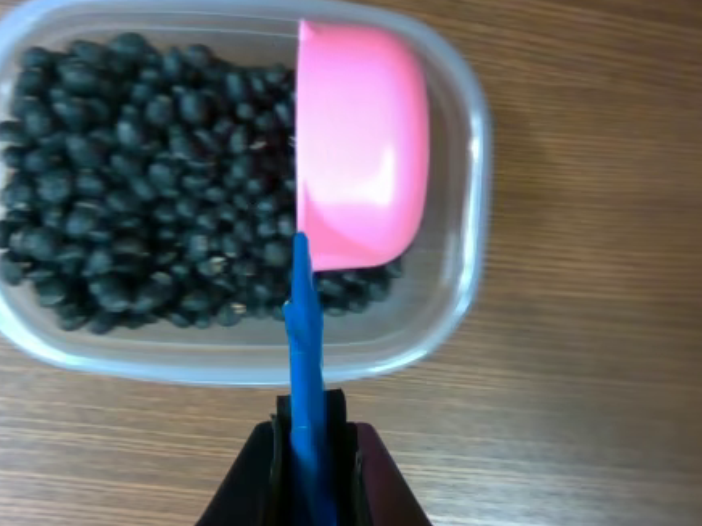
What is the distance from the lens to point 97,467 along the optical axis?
0.747 feet

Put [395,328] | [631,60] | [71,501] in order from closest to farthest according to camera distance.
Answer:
[395,328] → [71,501] → [631,60]

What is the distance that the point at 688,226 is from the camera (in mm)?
265

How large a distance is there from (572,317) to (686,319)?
6.1cm

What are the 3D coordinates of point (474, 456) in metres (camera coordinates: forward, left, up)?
(0.257, -0.059, -0.094)

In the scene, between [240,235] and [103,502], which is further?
[103,502]

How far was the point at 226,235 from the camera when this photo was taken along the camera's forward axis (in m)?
0.179

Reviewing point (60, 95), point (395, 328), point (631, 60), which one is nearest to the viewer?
point (60, 95)

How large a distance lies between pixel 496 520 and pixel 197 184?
217mm

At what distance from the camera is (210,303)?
18.2 centimetres

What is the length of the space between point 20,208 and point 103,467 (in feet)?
0.440

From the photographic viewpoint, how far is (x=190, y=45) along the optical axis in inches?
6.43

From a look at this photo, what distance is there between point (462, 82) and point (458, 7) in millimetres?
94

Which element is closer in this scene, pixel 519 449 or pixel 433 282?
pixel 433 282

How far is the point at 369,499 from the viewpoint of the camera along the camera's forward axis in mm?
66

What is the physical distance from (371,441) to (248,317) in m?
0.118

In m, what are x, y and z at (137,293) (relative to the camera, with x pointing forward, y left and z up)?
(0.164, 0.069, -0.010)

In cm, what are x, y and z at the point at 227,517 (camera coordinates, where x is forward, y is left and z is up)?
(6.1, 1.5, -3.0)

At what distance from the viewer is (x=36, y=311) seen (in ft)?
0.504

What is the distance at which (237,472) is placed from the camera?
72mm

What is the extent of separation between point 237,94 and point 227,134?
0.014 metres

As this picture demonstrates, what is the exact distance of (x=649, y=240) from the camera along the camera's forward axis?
0.860 ft

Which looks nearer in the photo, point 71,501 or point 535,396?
point 71,501
